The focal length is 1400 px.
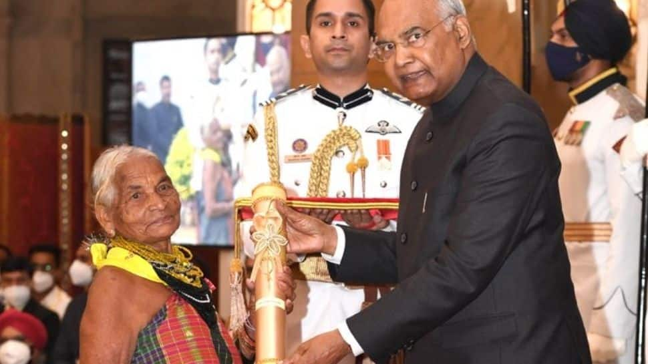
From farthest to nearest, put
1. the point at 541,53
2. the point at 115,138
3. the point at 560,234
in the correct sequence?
1. the point at 115,138
2. the point at 541,53
3. the point at 560,234

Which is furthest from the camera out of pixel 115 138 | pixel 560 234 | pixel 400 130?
pixel 115 138

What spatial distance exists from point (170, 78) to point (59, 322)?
81.3 inches

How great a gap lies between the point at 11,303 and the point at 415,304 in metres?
6.85

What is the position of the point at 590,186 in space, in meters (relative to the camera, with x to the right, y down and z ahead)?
(1.22, 0.02, 6.43)

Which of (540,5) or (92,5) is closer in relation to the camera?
(540,5)

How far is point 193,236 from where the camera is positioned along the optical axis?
34.2ft

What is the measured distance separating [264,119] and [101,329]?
1.60 m

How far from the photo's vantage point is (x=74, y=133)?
13.8m

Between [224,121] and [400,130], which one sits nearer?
[400,130]

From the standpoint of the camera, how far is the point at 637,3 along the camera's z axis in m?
7.67

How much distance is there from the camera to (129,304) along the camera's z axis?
4.09 m

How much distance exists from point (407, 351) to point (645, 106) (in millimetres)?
2621

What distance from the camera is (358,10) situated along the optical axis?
211 inches

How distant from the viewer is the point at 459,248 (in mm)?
3527

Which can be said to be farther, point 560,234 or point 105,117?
point 105,117

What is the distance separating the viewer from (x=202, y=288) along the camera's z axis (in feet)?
14.1

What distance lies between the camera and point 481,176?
3.53 m

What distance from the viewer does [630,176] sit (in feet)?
19.3

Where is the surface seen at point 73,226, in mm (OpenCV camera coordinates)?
(-2426, 428, 13602)

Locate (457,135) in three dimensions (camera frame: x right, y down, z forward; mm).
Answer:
(350, -123, 3678)

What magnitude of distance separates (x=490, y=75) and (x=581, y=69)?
293 cm

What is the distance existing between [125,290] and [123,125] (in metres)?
11.7
